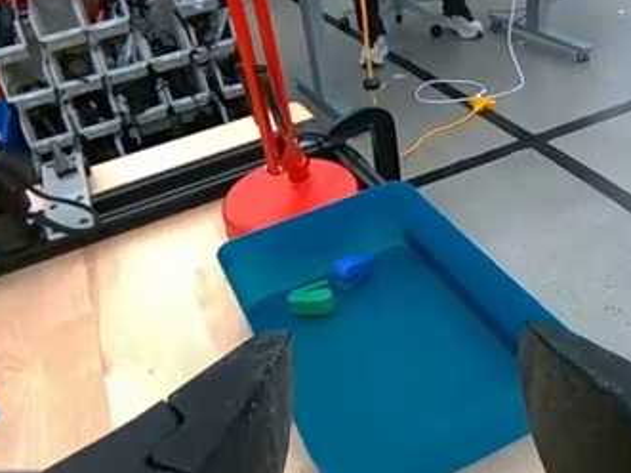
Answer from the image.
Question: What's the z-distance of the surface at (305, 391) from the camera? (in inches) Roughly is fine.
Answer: 19 in

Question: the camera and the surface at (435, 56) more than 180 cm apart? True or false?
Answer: True

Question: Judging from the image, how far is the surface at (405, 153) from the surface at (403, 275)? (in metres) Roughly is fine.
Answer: 1.93 m

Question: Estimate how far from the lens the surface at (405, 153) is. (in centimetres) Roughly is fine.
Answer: 244 cm

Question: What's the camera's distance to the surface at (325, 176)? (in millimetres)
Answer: 676 mm

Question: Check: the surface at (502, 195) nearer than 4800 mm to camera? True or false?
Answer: True

